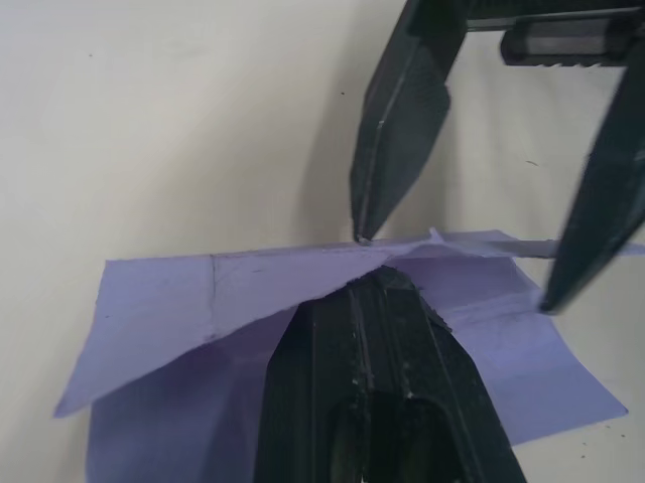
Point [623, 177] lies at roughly 7.4 centimetres from the camera.
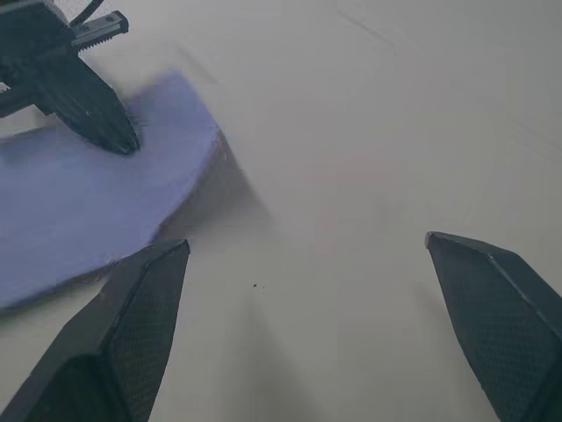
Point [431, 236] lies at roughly 10.1 centimetres from the camera.
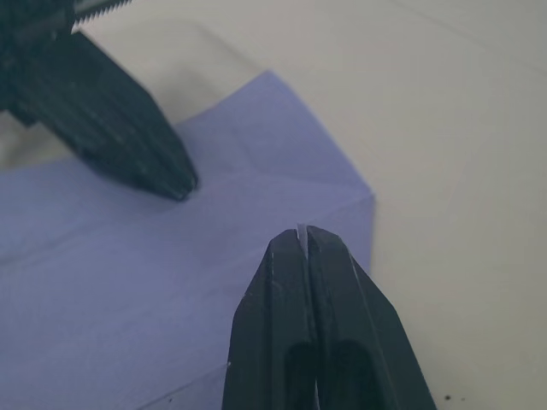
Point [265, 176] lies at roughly 13.3 centimetres from the camera.
